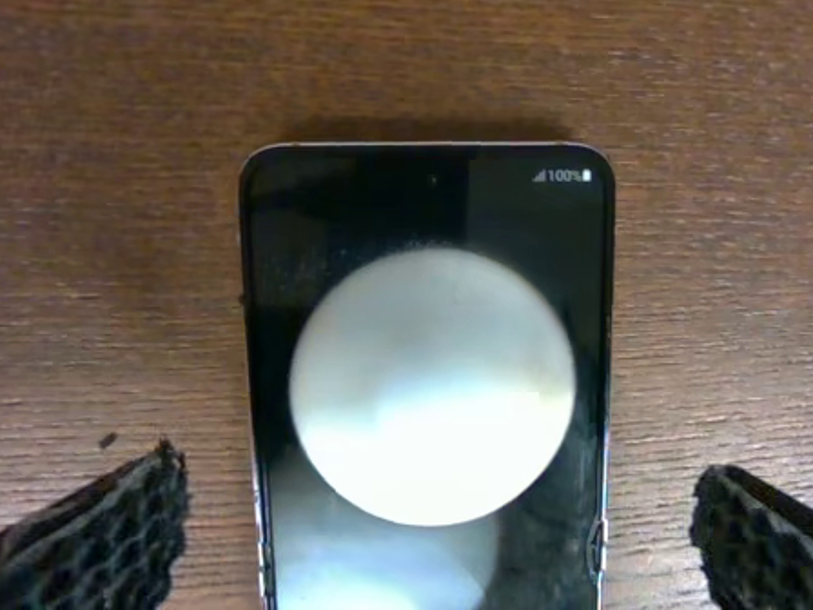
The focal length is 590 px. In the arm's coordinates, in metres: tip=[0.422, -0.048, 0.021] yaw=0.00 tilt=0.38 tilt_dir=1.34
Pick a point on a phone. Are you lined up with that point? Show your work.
Phone: at (436, 529)
Where the gripper would land: (438, 444)
Error right in the image ≈ -0.001 m
Error up in the image ≈ -0.019 m
Image right, in the arm's axes = (cos(yaw), sin(yaw)) = (cos(0.00), sin(0.00)) = (1.000, 0.000)
Image up, in the arm's axes = (-sin(yaw), cos(yaw)) = (0.000, 1.000)
Move = error right · image right + error up · image up = -0.001 · (1.000, 0.000) + (-0.019) · (0.000, 1.000) = (-0.001, -0.019) m
Target = tip + move = (0.422, -0.048) + (-0.001, -0.019) = (0.421, -0.067) m
Distance to move = √((-0.001)² + (-0.019)²) = 0.019 m
Lined up (within 0.02 m)? 0.019 < 0.02, so yes
